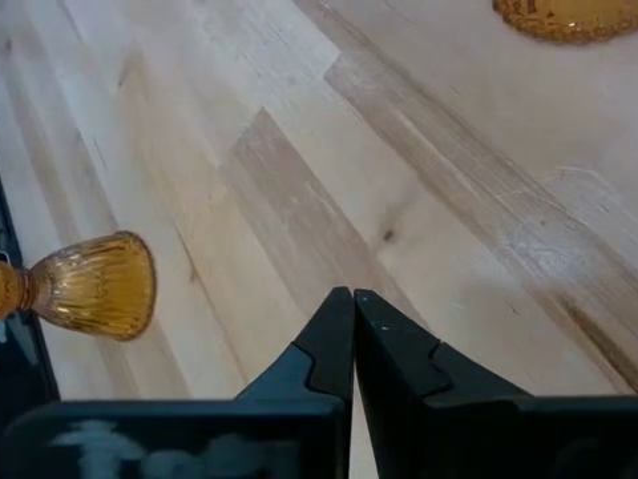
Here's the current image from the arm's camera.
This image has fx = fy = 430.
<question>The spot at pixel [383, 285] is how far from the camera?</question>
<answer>16.6 centimetres</answer>
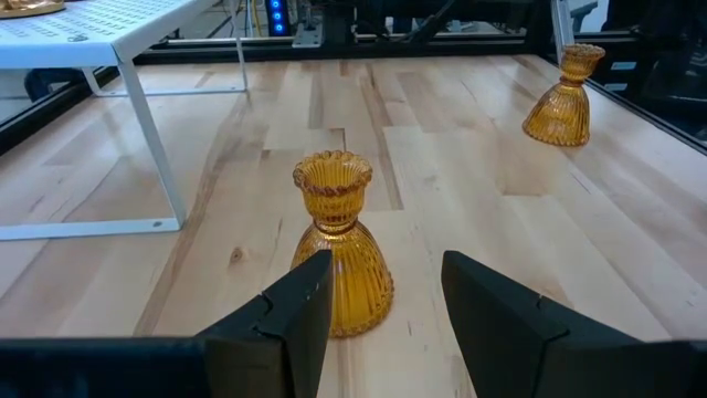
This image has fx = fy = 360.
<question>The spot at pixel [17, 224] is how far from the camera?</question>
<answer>28.4 centimetres</answer>
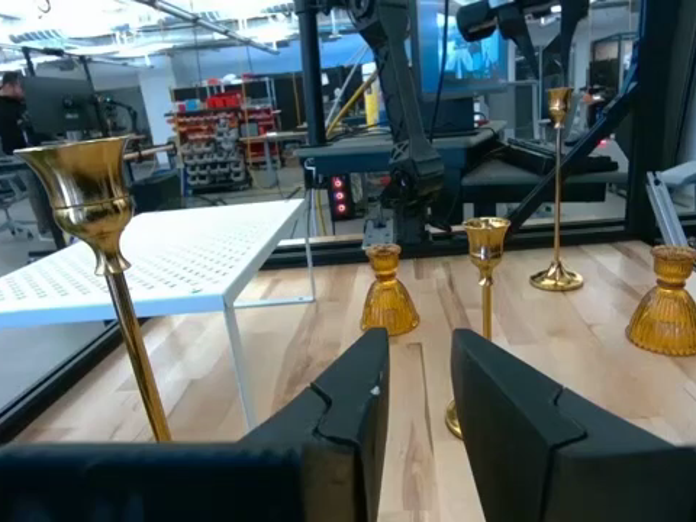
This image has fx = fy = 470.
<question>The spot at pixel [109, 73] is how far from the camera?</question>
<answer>361.3 centimetres</answer>
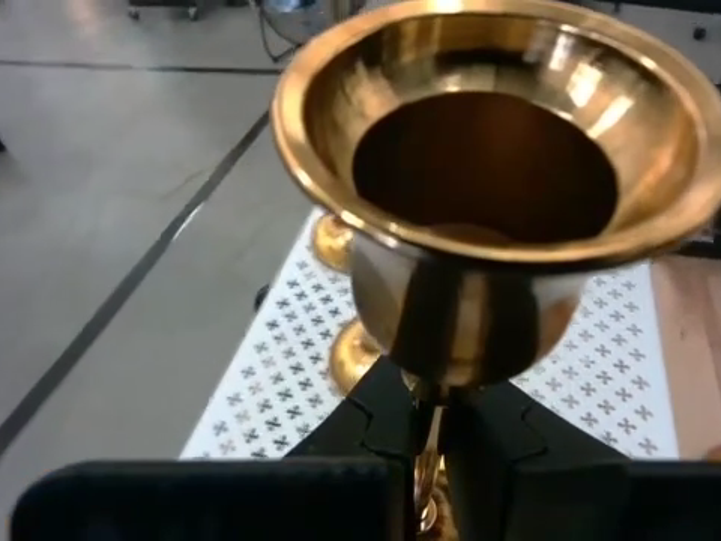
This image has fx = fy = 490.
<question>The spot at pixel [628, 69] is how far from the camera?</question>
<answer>7.1 centimetres</answer>
